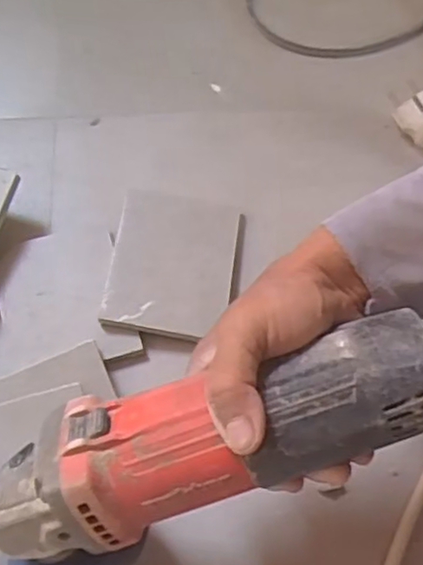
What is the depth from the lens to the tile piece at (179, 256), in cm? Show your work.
Opposite edges: (185, 197), (158, 334)
Real span across the line of sight ≈ 10.7 cm
Apparent span = √((185 − 158)² + (334 − 197)²) = 140 px
Focal length ≈ 630 px
Depth = focal length × real span ÷ apparent span = 630 × 10.7 ÷ 140 = 48.1 cm
